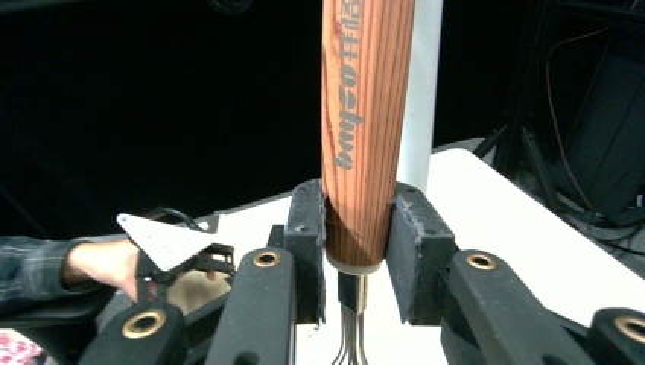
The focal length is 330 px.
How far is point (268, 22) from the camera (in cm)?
99.3
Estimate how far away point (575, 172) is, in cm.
129.4
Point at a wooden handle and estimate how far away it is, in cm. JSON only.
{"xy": [368, 25], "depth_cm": 7.3}
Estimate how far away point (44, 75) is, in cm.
93.3
